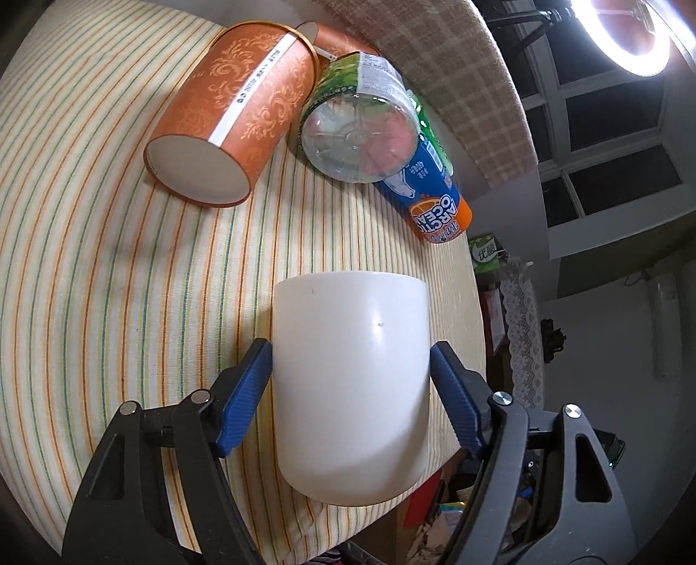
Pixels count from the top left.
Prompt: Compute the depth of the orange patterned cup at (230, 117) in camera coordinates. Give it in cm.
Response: 7.5 cm.

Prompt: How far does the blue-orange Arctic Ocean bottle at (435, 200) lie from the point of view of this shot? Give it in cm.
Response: 23.9 cm.

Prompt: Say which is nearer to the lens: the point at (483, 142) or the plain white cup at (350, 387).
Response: The plain white cup at (350, 387).

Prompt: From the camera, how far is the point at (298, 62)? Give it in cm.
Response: 9.6 cm.

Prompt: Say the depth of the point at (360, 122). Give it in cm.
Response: 14.5 cm.

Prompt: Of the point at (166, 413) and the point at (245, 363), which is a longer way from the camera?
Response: The point at (245, 363).

